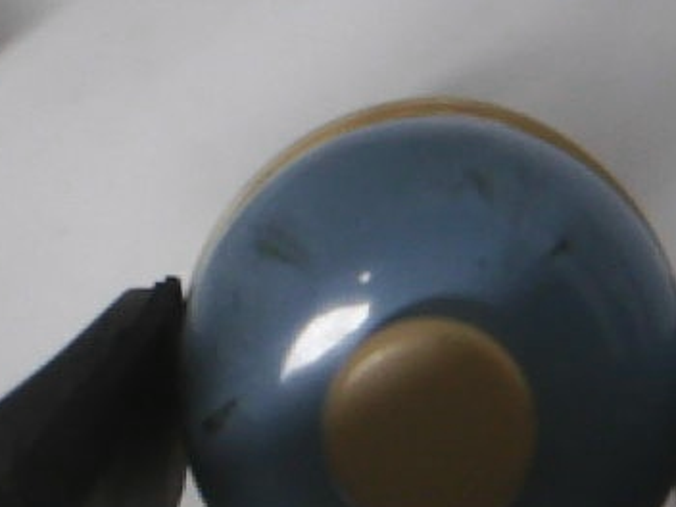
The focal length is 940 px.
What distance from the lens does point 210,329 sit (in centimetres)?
9.9

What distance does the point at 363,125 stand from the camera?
0.103 m

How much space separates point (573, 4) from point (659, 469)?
109 millimetres

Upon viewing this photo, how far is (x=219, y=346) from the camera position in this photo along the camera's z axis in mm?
97

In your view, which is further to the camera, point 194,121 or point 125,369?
point 194,121

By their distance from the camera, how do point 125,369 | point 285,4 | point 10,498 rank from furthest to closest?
1. point 285,4
2. point 125,369
3. point 10,498

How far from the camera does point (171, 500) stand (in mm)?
118

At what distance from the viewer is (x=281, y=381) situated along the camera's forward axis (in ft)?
0.302

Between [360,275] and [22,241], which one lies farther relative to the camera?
[22,241]

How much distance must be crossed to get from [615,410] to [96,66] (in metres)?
0.135

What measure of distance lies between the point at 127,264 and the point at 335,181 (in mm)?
103

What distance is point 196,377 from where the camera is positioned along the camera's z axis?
0.328 ft

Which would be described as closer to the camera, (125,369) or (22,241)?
(125,369)

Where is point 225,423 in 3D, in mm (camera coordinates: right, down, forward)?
(-11, 16, 96)

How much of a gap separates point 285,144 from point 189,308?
0.085 meters

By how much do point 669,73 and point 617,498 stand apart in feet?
0.352

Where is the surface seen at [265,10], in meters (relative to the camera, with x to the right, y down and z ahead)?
(-0.015, -0.048, 0.186)

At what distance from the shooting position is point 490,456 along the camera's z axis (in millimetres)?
86

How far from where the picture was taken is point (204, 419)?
9.8 centimetres

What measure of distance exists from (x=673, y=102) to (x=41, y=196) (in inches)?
4.91

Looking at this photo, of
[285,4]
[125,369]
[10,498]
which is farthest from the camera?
[285,4]

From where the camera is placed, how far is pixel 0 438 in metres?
0.084

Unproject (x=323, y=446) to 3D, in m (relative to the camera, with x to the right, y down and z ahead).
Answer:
(-0.001, 0.017, 0.090)
